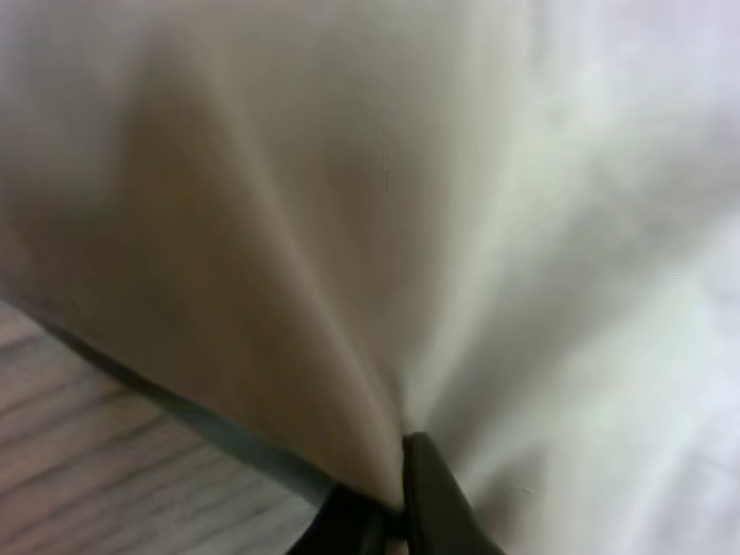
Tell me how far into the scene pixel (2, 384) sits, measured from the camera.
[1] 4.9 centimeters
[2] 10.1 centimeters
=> [2] 10.1 centimeters
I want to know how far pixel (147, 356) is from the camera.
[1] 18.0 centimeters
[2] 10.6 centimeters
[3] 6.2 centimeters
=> [2] 10.6 centimeters
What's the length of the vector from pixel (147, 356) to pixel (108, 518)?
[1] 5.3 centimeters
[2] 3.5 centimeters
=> [2] 3.5 centimeters
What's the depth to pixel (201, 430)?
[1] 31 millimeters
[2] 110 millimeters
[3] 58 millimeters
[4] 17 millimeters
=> [2] 110 millimeters
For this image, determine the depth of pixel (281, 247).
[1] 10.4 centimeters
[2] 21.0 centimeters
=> [1] 10.4 centimeters
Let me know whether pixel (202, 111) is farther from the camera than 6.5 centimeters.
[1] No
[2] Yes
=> [2] Yes
